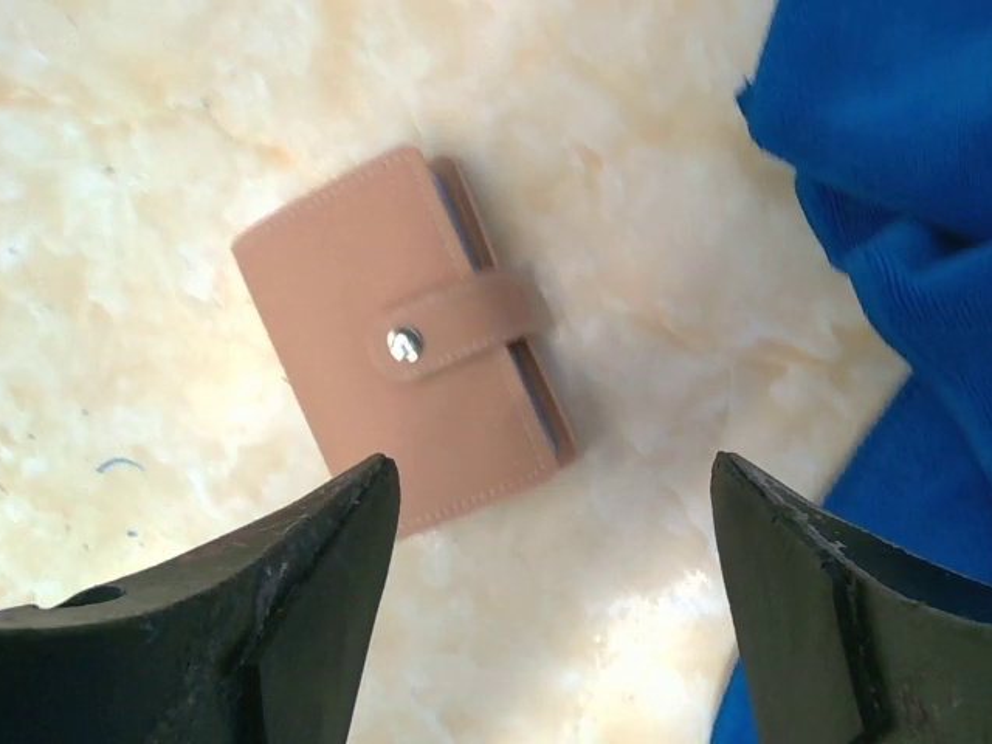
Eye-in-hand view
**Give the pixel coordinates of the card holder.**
(402, 343)

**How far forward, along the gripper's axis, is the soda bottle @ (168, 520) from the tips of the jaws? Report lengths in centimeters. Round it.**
not visible

